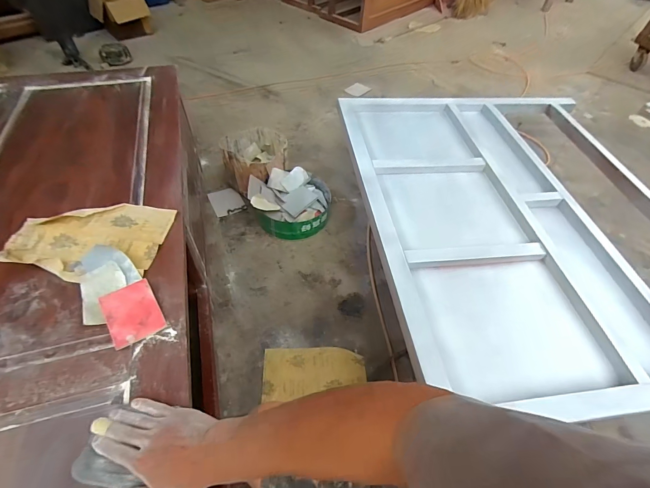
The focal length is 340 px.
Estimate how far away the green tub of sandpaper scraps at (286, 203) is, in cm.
121.7
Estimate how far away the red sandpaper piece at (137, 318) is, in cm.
54.0
